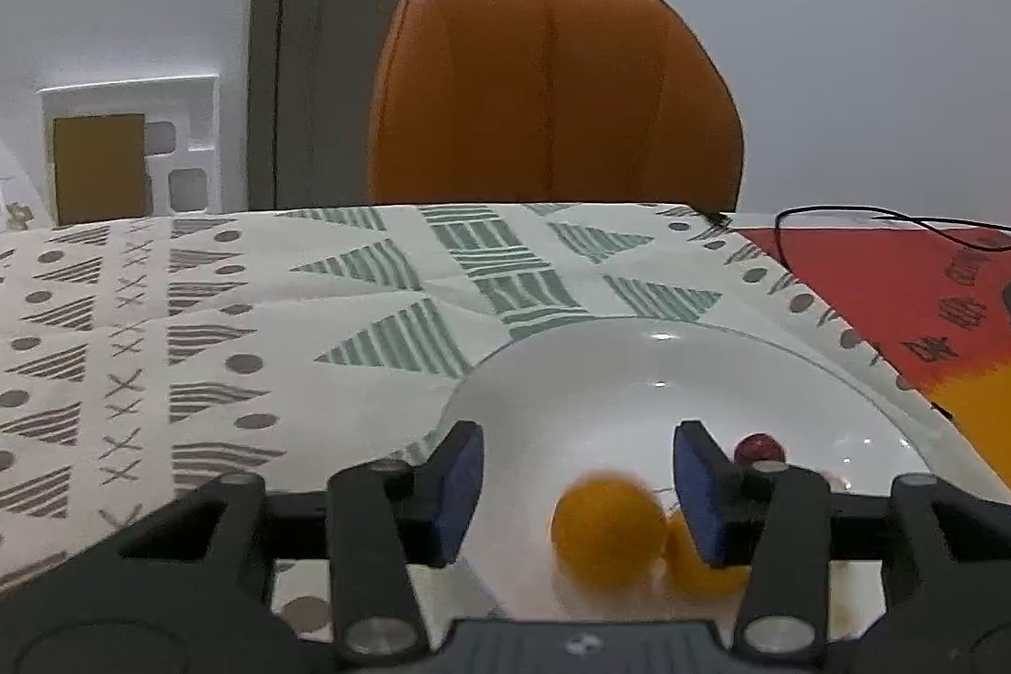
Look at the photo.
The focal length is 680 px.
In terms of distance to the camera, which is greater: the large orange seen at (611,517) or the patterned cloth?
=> The patterned cloth lies farther out.
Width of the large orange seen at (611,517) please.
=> I'd say 0.039 m.
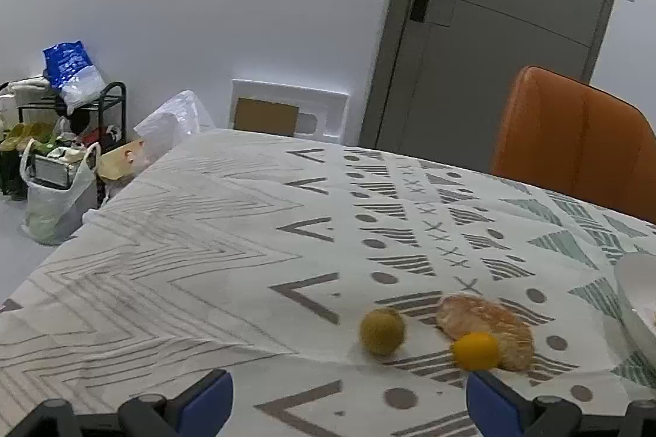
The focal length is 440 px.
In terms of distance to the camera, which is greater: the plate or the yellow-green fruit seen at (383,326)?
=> The plate lies farther out.
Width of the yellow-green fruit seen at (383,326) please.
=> I'd say 0.026 m.
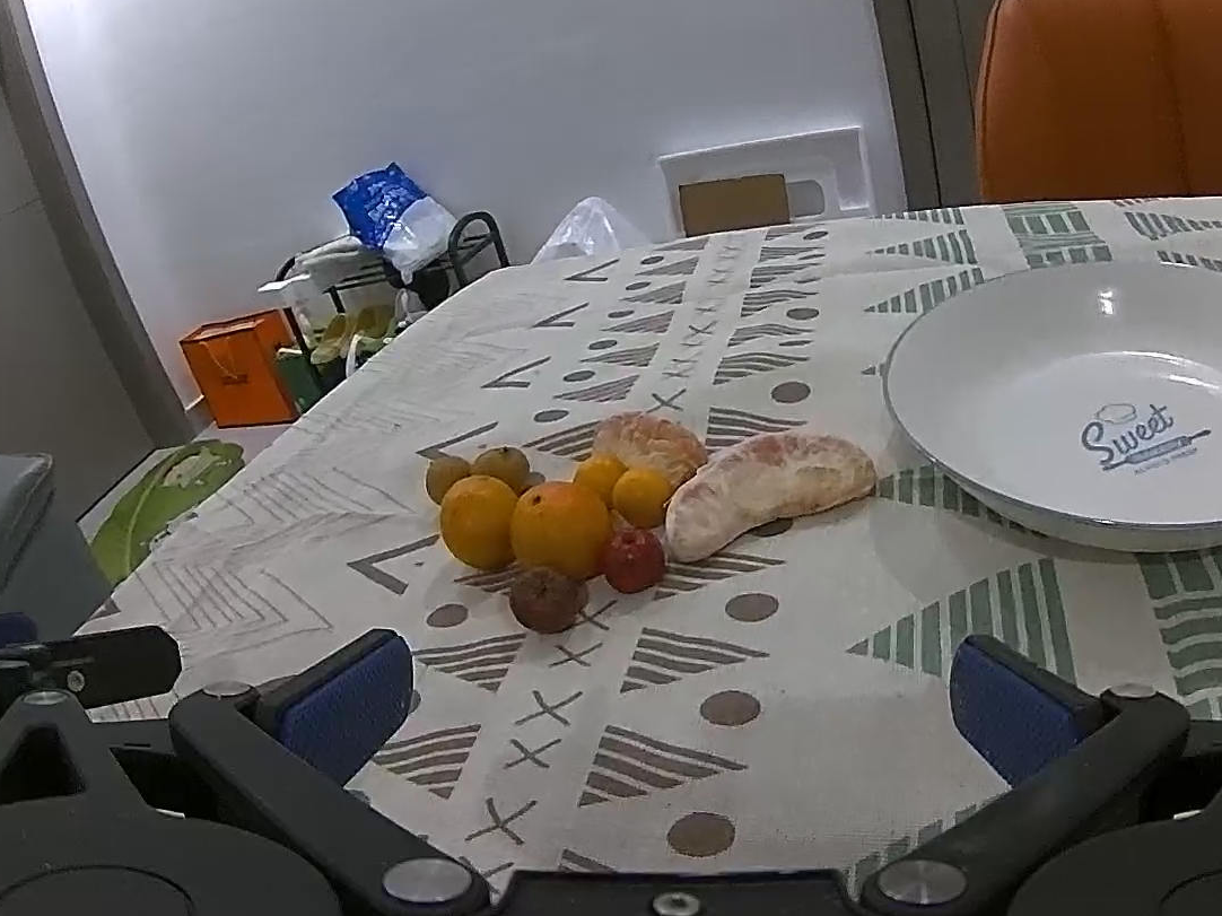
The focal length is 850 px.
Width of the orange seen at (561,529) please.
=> I'd say 0.039 m.
